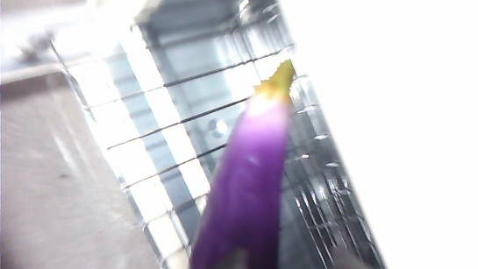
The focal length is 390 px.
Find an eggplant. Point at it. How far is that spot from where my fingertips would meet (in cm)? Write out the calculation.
Where the fingertips would meet: at (290, 260), depth: about 12.3 cm
Eggplant: at (240, 215), depth: about 11.9 cm
Ahead = object depth - fingertip depth = 11.9 - 12.3 = -0.4 cm
Right of the fingertips: about -1.5 cm
Down from the fingertips: about -1.5 cm
Straight-line distance = sqrt(ahead^2 + right^2 + down^2) = sqrt((-0.4)^2 + (-1.5)^2 + (-1.5)^2) = 2.2 cm
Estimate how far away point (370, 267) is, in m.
0.358
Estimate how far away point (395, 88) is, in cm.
17.0
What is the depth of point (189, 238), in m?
0.315
